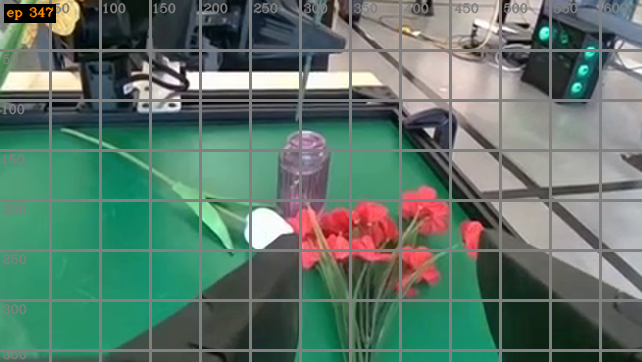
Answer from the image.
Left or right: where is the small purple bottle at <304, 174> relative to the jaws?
left

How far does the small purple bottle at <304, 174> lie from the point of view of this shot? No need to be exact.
42 cm

